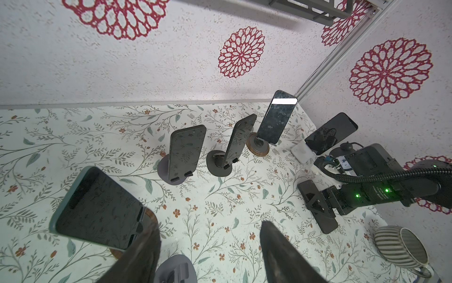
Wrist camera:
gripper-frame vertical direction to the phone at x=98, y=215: Down.
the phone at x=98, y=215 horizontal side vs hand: Left.
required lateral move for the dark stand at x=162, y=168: Left.
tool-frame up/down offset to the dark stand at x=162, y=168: 0.162 m down.
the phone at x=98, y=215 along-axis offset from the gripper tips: 0.080 m.
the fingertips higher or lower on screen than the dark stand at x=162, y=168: Lower.
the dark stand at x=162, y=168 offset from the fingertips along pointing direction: 0.282 m.
